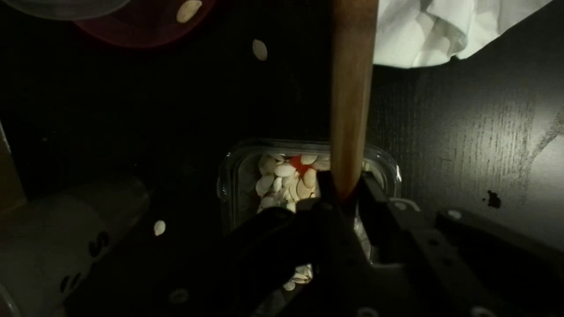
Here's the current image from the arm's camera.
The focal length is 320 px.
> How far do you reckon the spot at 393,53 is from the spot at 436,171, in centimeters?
It's about 12.4cm.
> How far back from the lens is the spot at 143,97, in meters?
Approximately 0.326m.
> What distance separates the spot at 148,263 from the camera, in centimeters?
The depth is 38.7cm.
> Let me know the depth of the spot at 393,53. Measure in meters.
0.239m or so.
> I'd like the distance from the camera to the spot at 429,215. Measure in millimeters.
Somewhere near 313mm.
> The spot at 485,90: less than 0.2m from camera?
no
